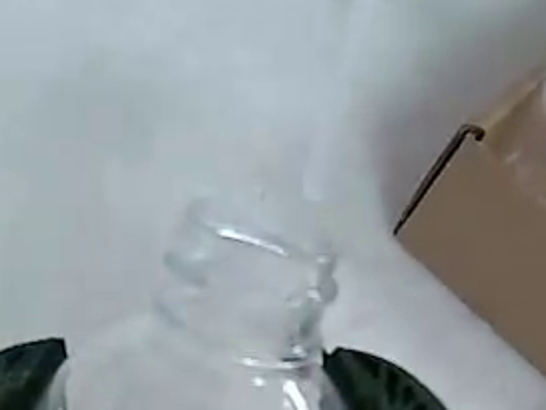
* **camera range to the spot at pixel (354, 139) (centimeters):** 32.0
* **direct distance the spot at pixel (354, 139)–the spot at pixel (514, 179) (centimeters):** 9.3
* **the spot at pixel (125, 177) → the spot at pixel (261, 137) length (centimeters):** 5.1
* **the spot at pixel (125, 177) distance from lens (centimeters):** 28.4
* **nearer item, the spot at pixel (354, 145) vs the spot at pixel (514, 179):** spot at pixel (514, 179)
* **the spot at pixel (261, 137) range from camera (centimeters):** 30.9
